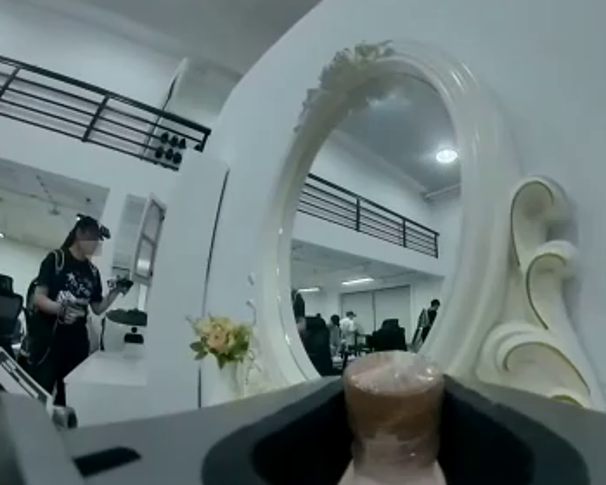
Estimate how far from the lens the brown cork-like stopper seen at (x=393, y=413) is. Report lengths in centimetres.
7.7
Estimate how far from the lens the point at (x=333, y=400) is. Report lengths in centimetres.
8.7
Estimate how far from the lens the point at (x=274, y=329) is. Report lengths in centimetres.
51.5
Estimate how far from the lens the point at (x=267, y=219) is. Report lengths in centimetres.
63.8
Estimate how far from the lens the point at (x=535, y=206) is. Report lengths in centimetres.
14.9
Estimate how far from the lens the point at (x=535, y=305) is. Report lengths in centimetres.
13.8
